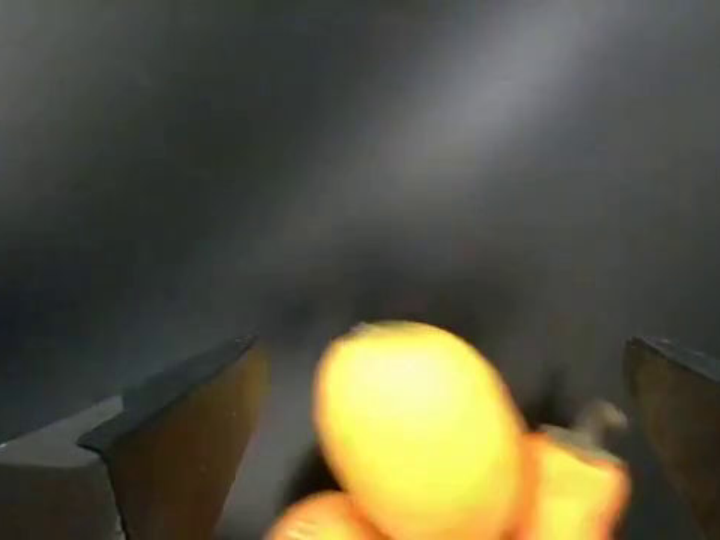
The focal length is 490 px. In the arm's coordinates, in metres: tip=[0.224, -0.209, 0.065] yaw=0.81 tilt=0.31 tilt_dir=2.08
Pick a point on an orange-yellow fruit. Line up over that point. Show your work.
Orange-yellow fruit: at (419, 419)
Going straight down, the gripper lands at: (426, 328)
Offset right in the image ≈ -0.004 m
Offset up in the image ≈ -0.023 m
Image right, in the arm's axes = (cos(yaw), sin(yaw)) = (cos(0.81), sin(0.81)) = (0.689, 0.724)
Image up, in the arm's axes = (-sin(yaw), cos(yaw)) = (-0.724, 0.689)
Move = offset right * image right + offset up * image up = -0.004 * (0.689, 0.724) + (-0.023) * (-0.724, 0.689) = (0.014, -0.019) m
New position = tip + move = (0.224, -0.209) + (0.014, -0.019) = (0.238, -0.228) m
Distance to move = sqrt(0.014^2 + (-0.019)^2) = 0.024 m
Lined up already (within 0.02 m)? 0.024 >= 0.02, so no
